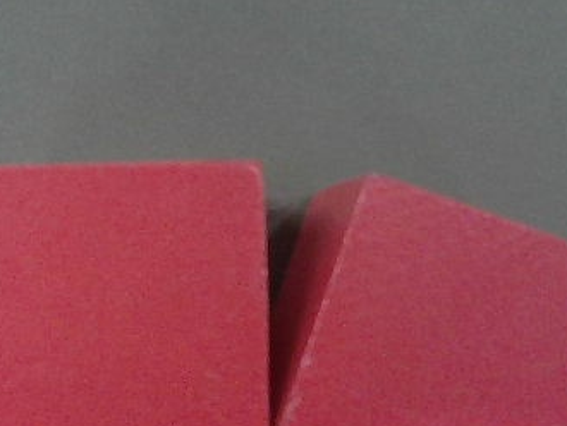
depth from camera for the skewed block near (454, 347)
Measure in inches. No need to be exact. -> Approximately 6 in
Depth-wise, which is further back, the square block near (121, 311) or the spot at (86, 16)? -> The spot at (86, 16)
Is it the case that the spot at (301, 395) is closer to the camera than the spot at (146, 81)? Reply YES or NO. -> YES
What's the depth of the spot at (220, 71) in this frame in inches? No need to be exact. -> Approximately 7 in
